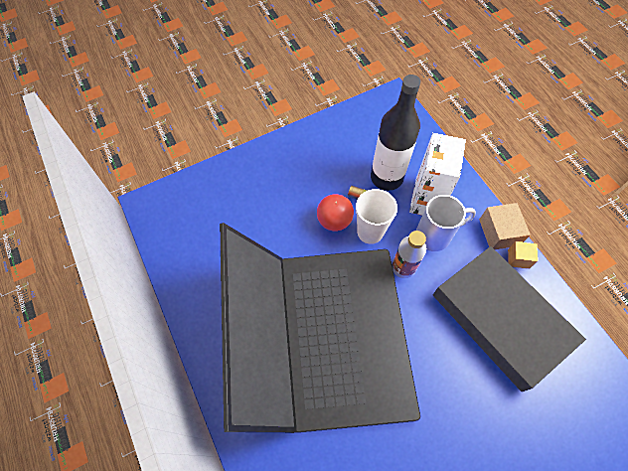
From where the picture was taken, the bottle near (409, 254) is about 89cm away.
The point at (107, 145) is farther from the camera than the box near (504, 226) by 128cm.
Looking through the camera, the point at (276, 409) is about 80cm away.
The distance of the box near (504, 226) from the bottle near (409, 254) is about 23cm.
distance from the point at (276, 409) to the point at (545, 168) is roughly 188cm
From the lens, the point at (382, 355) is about 90cm away.
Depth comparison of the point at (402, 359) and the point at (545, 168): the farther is the point at (545, 168).
